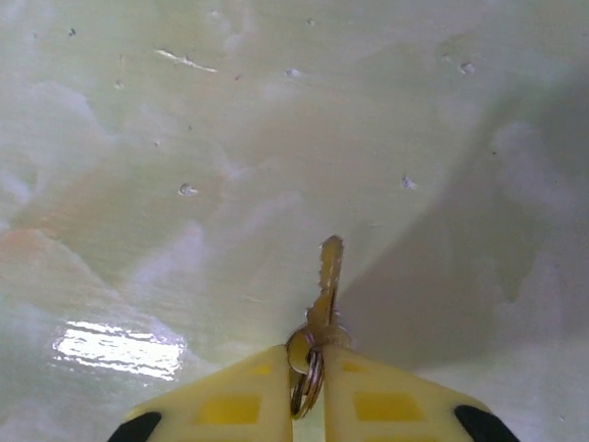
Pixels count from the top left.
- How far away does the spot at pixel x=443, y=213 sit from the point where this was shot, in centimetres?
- The depth at the spot at pixel x=443, y=213 is 9.4 centimeters.
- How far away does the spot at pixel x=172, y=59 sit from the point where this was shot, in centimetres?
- The depth at the spot at pixel x=172, y=59 is 10.0 centimeters.
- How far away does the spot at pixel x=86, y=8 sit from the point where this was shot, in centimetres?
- The depth at the spot at pixel x=86, y=8 is 10.2 centimeters.
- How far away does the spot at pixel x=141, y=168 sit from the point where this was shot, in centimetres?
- The depth at the spot at pixel x=141, y=168 is 10.0 centimeters.
